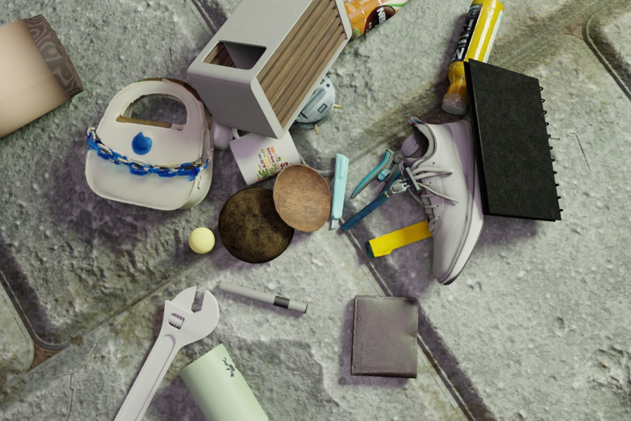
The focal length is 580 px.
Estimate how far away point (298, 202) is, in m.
0.876
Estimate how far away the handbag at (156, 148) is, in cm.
87.2
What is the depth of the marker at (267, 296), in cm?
89.3
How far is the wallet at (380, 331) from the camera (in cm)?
87.3
